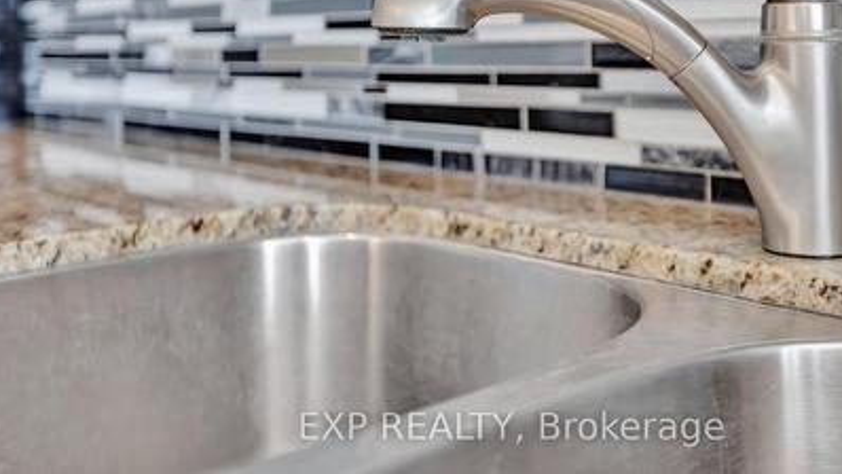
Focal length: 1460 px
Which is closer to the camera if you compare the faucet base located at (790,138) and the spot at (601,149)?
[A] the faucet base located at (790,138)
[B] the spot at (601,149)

A

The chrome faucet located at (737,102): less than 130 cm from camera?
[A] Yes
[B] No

A

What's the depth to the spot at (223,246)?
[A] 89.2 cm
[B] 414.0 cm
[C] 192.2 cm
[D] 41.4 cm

A

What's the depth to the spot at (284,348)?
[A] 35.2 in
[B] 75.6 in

A

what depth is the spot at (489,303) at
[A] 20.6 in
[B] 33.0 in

B

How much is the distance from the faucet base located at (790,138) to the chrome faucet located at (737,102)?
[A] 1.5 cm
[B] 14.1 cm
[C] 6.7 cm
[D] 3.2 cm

D

